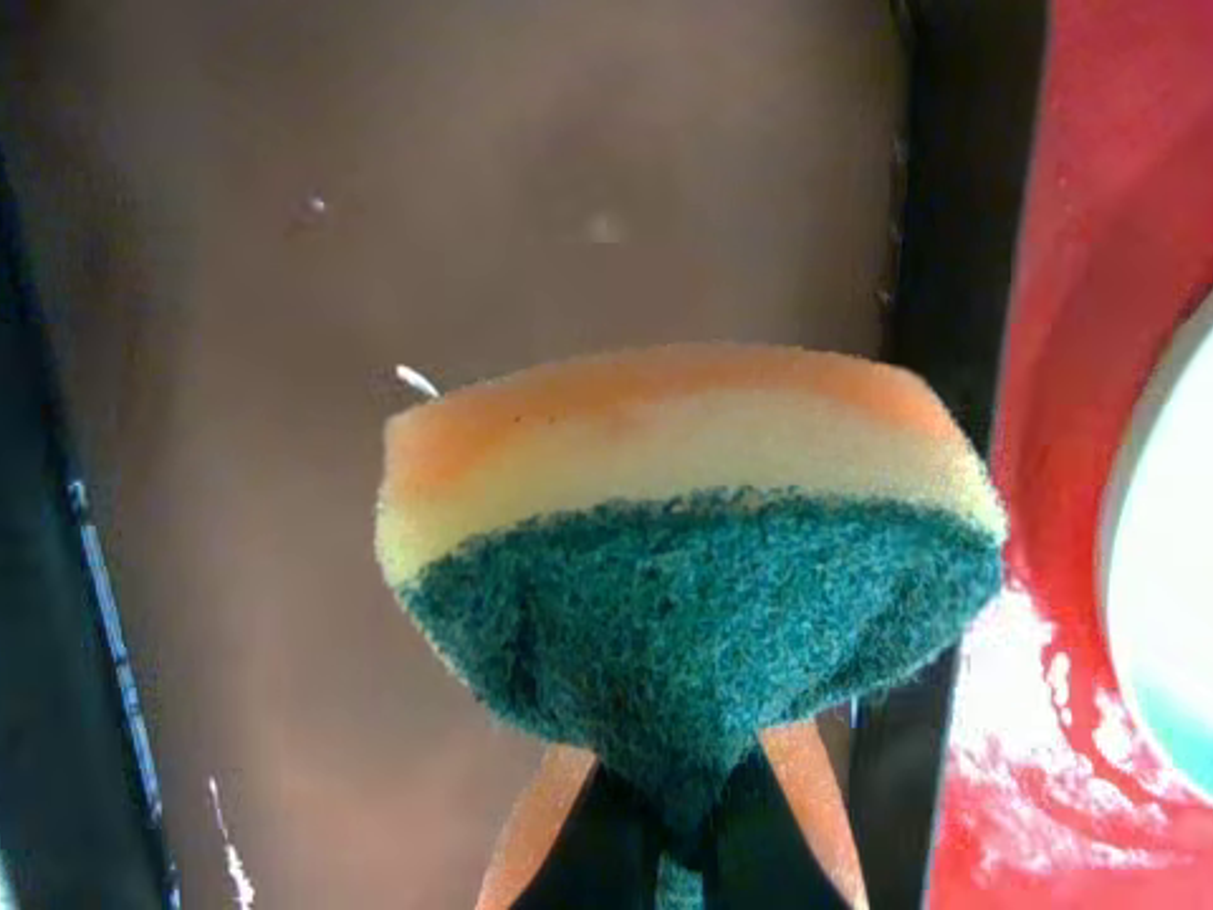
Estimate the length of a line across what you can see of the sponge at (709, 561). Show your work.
Physical span ≈ 4.2 cm
Edges: (572, 359), (814, 714)
Span in pixels = √((814 - 572)² + (714 - 359)²) = 430 px
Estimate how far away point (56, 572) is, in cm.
16.5
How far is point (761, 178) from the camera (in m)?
0.167
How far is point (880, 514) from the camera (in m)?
0.072
